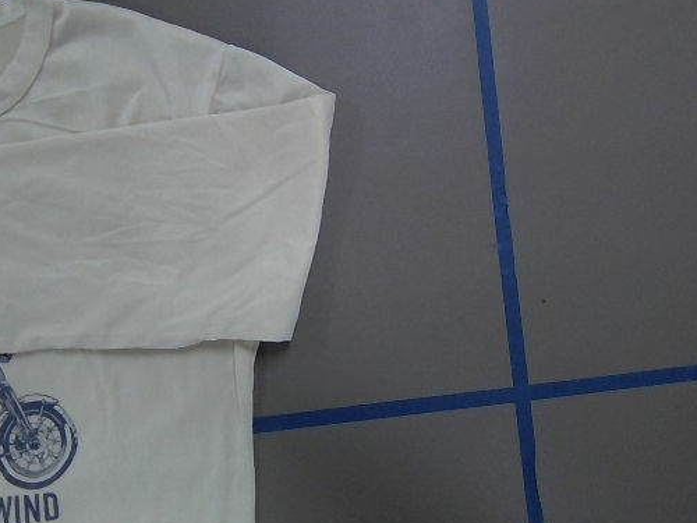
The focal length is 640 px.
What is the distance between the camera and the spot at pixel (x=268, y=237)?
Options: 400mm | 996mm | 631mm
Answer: 400mm
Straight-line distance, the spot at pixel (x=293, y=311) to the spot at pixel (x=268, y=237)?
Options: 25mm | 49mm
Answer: 49mm
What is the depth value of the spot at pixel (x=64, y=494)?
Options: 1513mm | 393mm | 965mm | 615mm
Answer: 393mm
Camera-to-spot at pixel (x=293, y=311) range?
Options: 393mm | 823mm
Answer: 393mm
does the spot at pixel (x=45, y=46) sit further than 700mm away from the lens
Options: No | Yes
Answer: No
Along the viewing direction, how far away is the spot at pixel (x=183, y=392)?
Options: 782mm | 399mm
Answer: 399mm
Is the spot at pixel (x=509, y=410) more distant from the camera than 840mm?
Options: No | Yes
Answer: No
